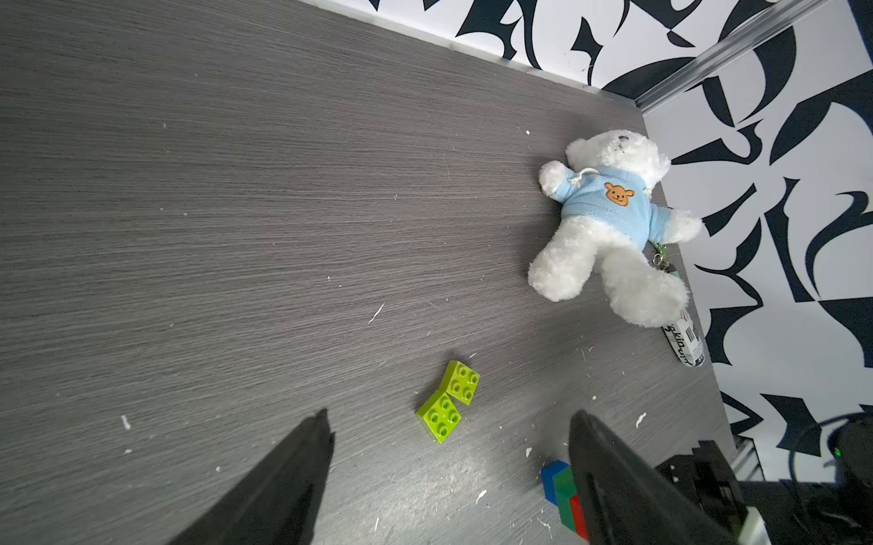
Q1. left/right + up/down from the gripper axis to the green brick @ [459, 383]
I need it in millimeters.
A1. To line the gripper up with the green brick @ [459, 383] in its own frame, it should move 15 mm to the right and 159 mm down.

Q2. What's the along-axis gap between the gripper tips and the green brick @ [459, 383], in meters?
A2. The forward offset of the green brick @ [459, 383] from the gripper's fingertips along the gripper's axis is 0.167 m.

